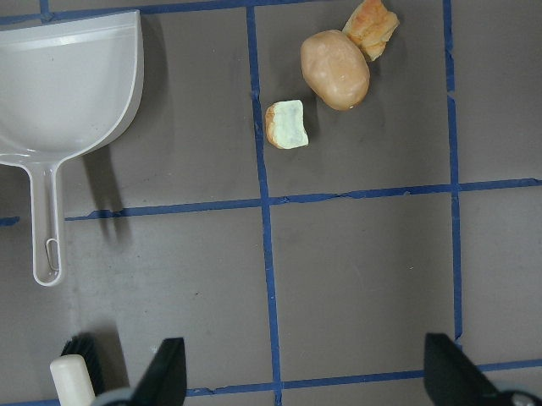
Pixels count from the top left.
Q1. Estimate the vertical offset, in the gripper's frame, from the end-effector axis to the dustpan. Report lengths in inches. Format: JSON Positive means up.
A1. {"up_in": 6.8}

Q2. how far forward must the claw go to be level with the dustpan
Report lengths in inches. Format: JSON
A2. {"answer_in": 12.8}

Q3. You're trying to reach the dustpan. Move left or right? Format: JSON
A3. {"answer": "left"}

